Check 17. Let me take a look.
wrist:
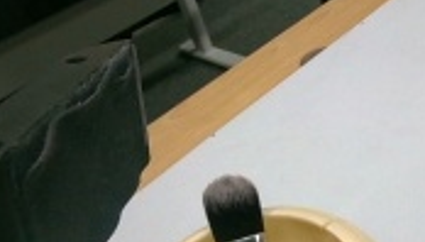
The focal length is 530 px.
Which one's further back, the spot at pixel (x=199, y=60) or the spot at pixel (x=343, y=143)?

spot at pixel (x=199, y=60)

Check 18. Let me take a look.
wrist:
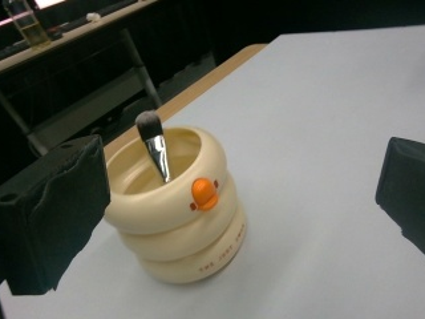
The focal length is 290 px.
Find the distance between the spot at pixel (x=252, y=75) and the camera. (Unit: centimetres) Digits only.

54.4

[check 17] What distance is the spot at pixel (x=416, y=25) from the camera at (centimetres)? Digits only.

48.6

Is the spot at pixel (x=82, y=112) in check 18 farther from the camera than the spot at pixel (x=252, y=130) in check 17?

Yes.

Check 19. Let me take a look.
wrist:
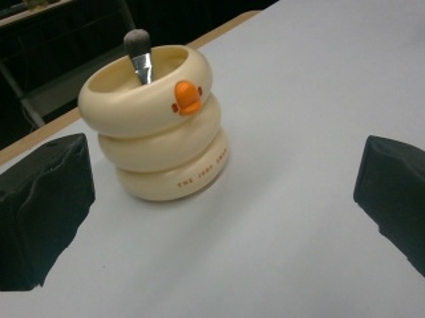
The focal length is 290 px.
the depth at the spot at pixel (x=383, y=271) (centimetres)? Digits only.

16.1

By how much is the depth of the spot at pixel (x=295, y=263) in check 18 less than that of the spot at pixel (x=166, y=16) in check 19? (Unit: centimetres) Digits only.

224.1

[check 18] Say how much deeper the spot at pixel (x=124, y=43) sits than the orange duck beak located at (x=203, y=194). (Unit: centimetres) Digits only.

161.2

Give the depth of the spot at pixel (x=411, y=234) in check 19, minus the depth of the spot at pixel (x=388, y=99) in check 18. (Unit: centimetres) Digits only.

-28.4

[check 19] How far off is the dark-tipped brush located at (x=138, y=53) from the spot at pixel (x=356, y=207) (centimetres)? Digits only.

20.2

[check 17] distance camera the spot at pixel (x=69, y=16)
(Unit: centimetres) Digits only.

181.8

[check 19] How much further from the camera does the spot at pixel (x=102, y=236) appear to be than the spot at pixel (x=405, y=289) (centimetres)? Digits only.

7.2

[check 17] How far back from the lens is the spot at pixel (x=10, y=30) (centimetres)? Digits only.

174.1

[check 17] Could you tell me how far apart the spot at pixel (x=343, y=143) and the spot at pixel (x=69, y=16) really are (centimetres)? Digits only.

157.5

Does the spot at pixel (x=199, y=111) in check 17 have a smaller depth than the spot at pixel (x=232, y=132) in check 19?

No.

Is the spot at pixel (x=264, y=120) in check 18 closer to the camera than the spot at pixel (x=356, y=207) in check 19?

No.

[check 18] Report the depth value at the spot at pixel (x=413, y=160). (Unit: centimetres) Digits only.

7.1

